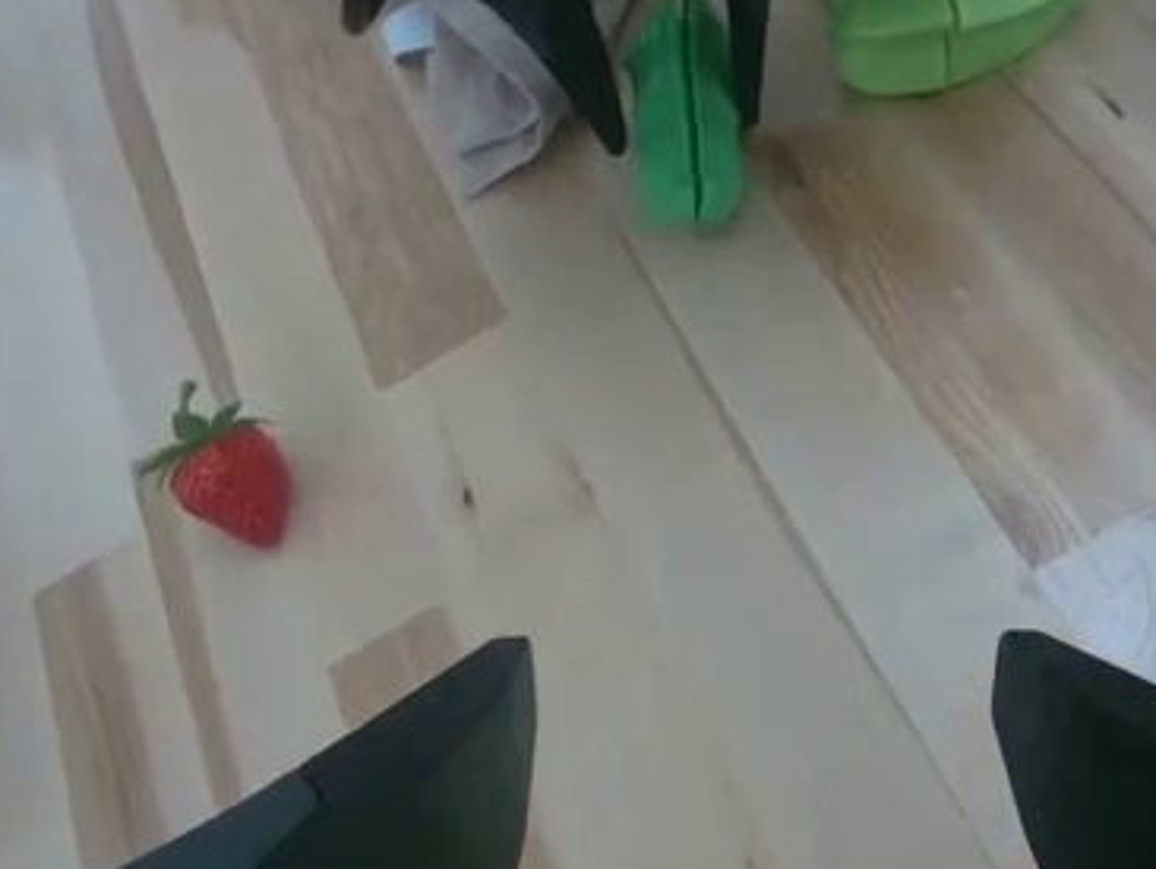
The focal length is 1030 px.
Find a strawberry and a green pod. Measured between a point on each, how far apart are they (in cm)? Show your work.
Strawberry: pixel (219, 469), depth ≈ 29.2 cm
Green pod: pixel (677, 61), depth ≈ 30.1 cm
Offset across the image ≈ 17.7 cm
Depth offset = 30.1 − 29.2 = 0.9 cm
Total distance = √(offset across the image² + depth offset²) = √(17.7² + 0.9²) = 17.7 cm
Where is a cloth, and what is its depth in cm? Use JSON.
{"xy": [494, 93], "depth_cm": 33.4}
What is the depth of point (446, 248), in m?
0.334
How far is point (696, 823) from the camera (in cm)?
24.9
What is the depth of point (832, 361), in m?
0.283
